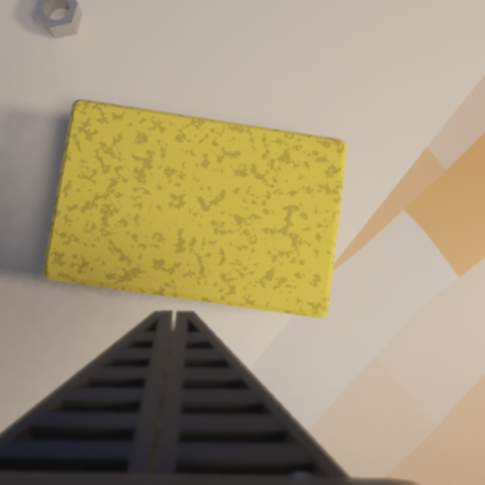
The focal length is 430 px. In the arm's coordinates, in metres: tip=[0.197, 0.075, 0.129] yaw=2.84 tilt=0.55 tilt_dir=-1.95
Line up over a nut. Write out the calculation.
Nut: pixel (60, 25)
Spot straight below the gripper: (180, 303)
Error right in the picture ≈ -0.051 m
Error up in the picture ≈ 0.114 m
Picture right, in the arm's axes = (cos(yaw), sin(yaw)) = (cos(2.84), sin(2.84)) = (-0.955, 0.297)
Picture up, in the arm's axes = (-sin(yaw), cos(yaw)) = (-0.297, -0.955)
Move = error right × picture right + error up × picture up = -0.051 × (-0.955, 0.297) + 0.114 × (-0.297, -0.955) = (0.015, -0.124) m
New position = tip + move = (0.197, 0.075) + (0.015, -0.124) = (0.212, -0.049) m
Distance to move = √(0.015² + (-0.124)²) = 0.125 m
Lined up already (within 0.02 m)? 0.125 ≥ 0.02, so no
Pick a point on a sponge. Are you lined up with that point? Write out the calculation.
Sponge: pixel (196, 209)
Spot straight below the gripper: (180, 303)
Error right in the picture ≈ 0.006 m
Error up in the picture ≈ 0.035 m
Picture right, in the arm's axes = (cos(yaw), sin(yaw)) = (cos(2.84), sin(2.84)) = (-0.955, 0.297)
Picture up, in the arm's axes = (-sin(yaw), cos(yaw)) = (-0.297, -0.955)
Move = error right × picture right + error up × picture up = 0.006 × (-0.955, 0.297) + 0.035 × (-0.297, -0.955) = (-0.016, -0.032) m
New position = tip + move = (0.197, 0.075) + (-0.016, -0.032) = (0.181, 0.043) m
Distance to move = √((-0.016)² + (-0.032)²) = 0.036 m
Lined up (within 0.02 m)? 0.036 ≥ 0.02, so no
